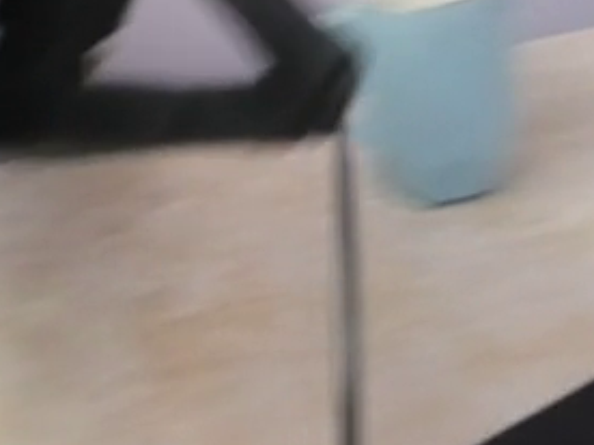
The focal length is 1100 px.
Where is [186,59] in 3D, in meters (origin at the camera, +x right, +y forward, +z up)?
(-0.070, 0.694, 0.104)

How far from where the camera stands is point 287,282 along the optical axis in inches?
20.04

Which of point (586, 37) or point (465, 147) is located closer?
point (465, 147)

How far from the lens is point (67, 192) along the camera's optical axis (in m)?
0.613

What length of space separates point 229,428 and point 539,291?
151 millimetres

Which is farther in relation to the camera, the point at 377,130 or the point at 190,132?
the point at 377,130

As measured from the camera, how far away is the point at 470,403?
0.423 meters

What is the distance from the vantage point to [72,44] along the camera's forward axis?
198 millimetres

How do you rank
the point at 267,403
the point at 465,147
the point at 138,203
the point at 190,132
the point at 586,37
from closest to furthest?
the point at 190,132 < the point at 267,403 < the point at 465,147 < the point at 138,203 < the point at 586,37

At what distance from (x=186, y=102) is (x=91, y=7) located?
3.2 cm

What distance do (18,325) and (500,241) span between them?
0.231m

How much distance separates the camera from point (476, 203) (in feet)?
1.779

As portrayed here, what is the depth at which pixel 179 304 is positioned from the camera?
19.92 inches

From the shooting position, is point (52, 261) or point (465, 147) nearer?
point (465, 147)

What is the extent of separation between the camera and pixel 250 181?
59.2 cm

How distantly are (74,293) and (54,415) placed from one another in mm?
90

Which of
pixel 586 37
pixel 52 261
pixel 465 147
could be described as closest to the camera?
pixel 465 147

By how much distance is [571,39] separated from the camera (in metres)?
0.689

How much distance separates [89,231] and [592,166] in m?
0.265

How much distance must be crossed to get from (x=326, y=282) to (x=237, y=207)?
0.088 meters

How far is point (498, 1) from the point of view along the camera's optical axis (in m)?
0.483

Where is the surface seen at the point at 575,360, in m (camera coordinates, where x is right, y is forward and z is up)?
(0.113, 0.434, -0.056)

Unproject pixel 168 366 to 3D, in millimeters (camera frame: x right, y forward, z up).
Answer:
(-55, 468, -62)
